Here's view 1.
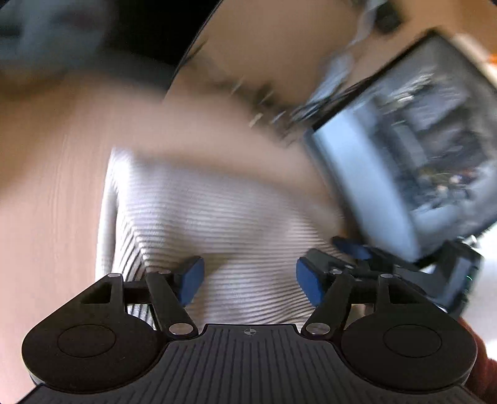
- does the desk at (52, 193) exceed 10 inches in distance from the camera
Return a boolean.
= False
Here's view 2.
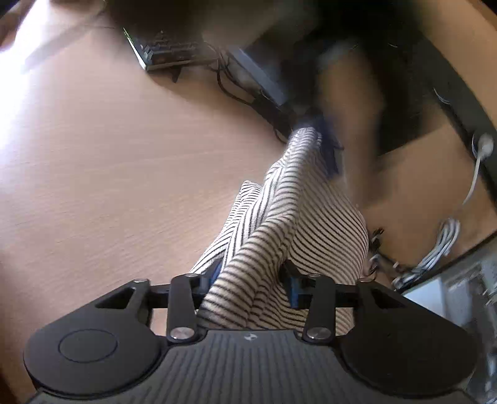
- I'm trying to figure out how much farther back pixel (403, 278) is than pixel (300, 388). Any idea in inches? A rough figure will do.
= 13
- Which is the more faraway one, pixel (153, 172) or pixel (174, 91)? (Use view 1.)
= pixel (174, 91)
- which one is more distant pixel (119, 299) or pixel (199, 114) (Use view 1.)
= pixel (199, 114)
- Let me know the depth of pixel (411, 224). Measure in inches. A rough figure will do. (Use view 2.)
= 15
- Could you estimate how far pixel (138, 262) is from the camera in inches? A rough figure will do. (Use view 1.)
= 5
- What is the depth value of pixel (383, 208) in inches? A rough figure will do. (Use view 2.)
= 17
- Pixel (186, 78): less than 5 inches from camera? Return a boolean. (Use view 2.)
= False
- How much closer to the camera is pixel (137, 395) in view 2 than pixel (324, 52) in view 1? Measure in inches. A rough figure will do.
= 13
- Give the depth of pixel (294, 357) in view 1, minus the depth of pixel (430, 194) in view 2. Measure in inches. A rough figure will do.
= -12
